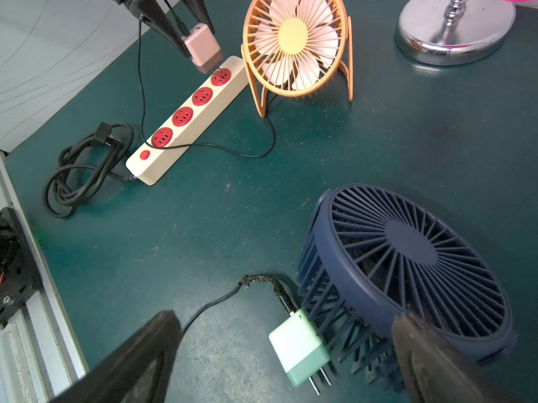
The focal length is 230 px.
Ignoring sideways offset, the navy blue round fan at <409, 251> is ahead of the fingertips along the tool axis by 2.6 inches.
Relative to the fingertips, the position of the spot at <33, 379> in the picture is lower.
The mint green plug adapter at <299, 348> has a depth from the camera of 8.0 inches.
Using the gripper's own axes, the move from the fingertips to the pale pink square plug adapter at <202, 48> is 4.3 inches to the left, 4.7 inches up and 11.6 inches forward.
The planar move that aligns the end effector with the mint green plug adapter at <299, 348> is 0.6 inches to the right and 4.6 inches down.
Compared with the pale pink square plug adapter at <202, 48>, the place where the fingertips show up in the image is lower.
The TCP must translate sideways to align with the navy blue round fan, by 3.6 inches to the right.
